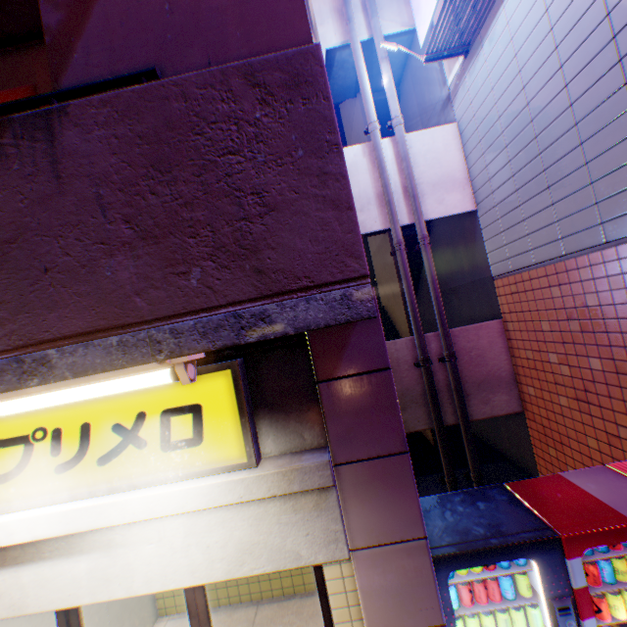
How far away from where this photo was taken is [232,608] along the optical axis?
5105mm

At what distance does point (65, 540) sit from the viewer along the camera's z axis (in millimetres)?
2236

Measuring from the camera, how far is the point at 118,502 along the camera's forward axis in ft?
7.06

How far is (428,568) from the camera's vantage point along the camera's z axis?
2.14 meters

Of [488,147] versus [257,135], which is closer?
[257,135]

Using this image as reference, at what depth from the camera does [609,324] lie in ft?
14.3

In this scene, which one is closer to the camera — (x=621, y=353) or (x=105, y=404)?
(x=105, y=404)

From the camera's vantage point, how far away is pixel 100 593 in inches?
86.9

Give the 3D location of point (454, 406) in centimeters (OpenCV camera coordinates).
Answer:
(313, 206, 697)

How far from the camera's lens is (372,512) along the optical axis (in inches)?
85.7

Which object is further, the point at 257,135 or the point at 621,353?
the point at 621,353

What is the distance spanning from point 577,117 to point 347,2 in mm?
5888

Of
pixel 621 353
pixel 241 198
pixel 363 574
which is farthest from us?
pixel 621 353

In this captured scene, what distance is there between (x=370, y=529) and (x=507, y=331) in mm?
6165

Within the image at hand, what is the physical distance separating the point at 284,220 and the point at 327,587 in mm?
2574

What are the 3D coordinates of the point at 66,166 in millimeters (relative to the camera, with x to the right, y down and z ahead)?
(-1111, -662, 1408)

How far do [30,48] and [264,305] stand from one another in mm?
3717

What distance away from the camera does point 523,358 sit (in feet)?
21.3

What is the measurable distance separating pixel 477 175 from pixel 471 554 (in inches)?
271

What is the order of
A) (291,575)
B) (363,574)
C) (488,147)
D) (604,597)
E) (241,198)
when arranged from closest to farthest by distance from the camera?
(241,198) → (363,574) → (604,597) → (291,575) → (488,147)

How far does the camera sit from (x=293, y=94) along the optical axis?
137 centimetres

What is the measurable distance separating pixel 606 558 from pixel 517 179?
17.9ft

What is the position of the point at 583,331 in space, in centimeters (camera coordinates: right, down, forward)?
(415, 28, 482)
